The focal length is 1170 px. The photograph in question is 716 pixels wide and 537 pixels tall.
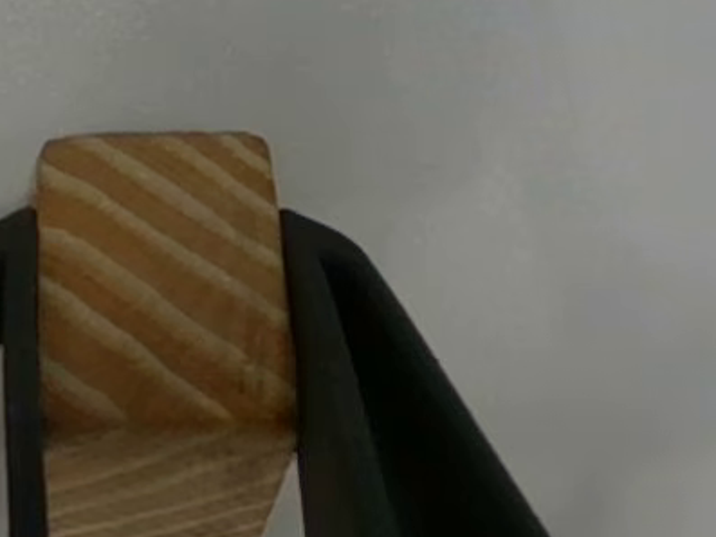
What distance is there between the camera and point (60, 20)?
0.12 m

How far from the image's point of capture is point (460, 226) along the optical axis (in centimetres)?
13.8

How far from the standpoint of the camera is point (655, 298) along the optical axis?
0.15 metres

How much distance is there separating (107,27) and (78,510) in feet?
0.17

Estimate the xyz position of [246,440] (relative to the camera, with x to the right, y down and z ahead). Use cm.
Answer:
(-1.1, 1.6, 10.9)

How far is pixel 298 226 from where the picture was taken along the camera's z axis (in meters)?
0.12

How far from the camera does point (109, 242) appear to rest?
0.11 metres

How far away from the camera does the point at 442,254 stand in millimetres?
138

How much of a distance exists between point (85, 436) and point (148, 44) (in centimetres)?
4.5

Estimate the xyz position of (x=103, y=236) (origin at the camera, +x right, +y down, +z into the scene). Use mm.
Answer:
(-25, -3, 111)

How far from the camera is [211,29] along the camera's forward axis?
0.414 ft

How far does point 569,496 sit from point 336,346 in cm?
5.7

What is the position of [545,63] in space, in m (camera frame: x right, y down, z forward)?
(0.019, -0.022, 0.137)

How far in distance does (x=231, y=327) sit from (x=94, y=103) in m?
0.03

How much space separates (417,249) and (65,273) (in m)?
0.04

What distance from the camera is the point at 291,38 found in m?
0.13

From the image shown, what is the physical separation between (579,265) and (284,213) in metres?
0.04

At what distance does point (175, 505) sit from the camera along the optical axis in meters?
0.12
